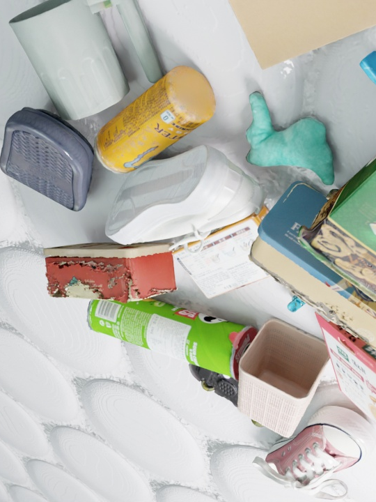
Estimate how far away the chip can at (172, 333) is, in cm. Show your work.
Edge pixels: (90, 301), (244, 353)
Actual size across the view ~ 21.7 cm
Size in pixels = sqrt((244 - 90)**2 + (353 - 301)**2) = 163 px
Focal length ~ 640 px
Depth = focal length * actual size / size in pixels = 640 * 21.7 / 163 = 85.2 cm
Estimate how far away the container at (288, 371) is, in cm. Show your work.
Edge pixels: (300, 329), (253, 422)
Actual size across the view ~ 12.8 cm
Size in pixels = sqrt((300 - 253)**2 + (422 - 329)**2) = 104 px
Depth = focal length * actual size / size in pixels = 640 * 12.8 / 104 = 78.8 cm
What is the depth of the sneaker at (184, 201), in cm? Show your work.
Edge pixels: (104, 231), (259, 185)
Actual size across the view ~ 17.5 cm
Size in pixels = sqrt((259 - 104)**2 + (231 - 185)**2) = 162 px
Depth = focal length * actual size / size in pixels = 640 * 17.5 / 162 = 69.1 cm
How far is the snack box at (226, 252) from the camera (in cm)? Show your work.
Edge pixels: (173, 256), (268, 210)
Actual size across the view ~ 12.2 cm
Size in pixels = sqrt((268 - 173)**2 + (256 - 210)**2) = 106 px
Depth = focal length * actual size / size in pixels = 640 * 12.2 / 106 = 73.7 cm
